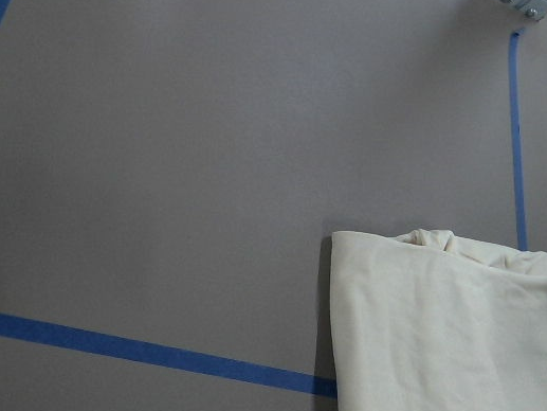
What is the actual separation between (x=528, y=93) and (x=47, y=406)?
1.484 feet

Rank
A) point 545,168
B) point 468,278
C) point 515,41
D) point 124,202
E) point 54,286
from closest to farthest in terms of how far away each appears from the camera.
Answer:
point 54,286, point 124,202, point 468,278, point 545,168, point 515,41

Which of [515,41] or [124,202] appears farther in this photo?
[515,41]

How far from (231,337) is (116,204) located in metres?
0.10

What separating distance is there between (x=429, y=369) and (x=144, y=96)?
23.7 centimetres

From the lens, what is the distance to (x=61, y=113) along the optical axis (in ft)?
0.86

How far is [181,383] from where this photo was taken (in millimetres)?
249

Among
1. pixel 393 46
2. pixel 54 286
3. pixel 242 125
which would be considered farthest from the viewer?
pixel 393 46

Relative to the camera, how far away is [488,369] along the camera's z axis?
0.33 m

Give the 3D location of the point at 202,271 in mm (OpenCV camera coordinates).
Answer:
(-39, 37, 272)

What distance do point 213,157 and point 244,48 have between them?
0.09 meters

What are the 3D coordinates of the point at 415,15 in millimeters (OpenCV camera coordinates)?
(118, -159, 418)

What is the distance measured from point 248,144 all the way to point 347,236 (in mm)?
85

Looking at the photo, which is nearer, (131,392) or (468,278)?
(131,392)

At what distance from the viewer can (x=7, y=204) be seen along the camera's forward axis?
0.780 feet

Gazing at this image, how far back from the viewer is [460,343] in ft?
1.05

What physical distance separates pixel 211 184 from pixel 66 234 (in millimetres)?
86

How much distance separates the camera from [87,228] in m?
0.25

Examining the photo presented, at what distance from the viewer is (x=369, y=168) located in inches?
13.70

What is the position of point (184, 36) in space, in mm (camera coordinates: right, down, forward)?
(-57, -107, 312)

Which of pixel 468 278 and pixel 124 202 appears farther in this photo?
pixel 468 278

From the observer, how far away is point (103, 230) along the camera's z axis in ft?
0.83

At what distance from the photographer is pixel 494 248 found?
14.62 inches
